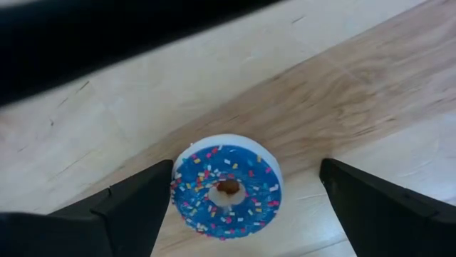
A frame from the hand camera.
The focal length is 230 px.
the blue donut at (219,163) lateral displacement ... Left by 1.4 cm.
